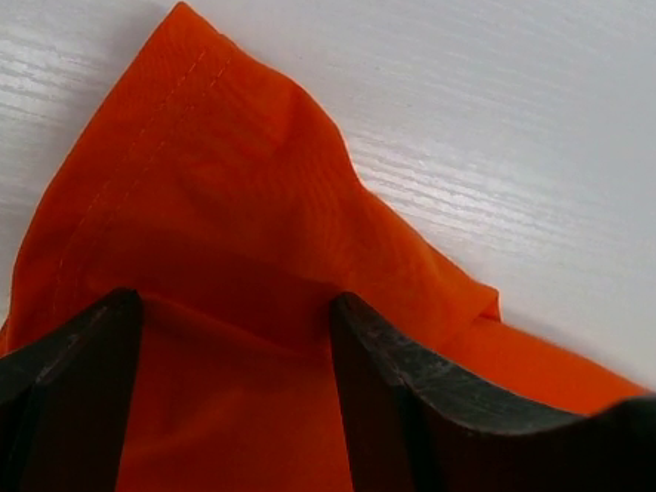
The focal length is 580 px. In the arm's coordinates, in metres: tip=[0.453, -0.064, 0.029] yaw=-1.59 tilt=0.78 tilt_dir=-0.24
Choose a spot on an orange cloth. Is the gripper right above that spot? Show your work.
Orange cloth: at (211, 193)
Spot straight below the gripper: (234, 298)
Offset right in the picture ≈ -0.007 m
Offset up in the picture ≈ 0.028 m
Picture right, in the arm's axes = (cos(yaw), sin(yaw)) = (cos(-1.59), sin(-1.59)) = (-0.019, -1.000)
Picture up, in the arm's axes = (-sin(yaw), cos(yaw)) = (1.000, -0.019)
Move = offset right × picture right + offset up × picture up = -0.007 × (-0.019, -1.000) + 0.028 × (1.000, -0.019) = (0.028, 0.006) m
Goal = tip + move = (0.453, -0.064) + (0.028, 0.006) = (0.481, -0.058) m
Length of the move = √(0.028² + 0.006²) = 0.029 m
Lined up (within 0.02 m)? 0.029 ≥ 0.02, so no
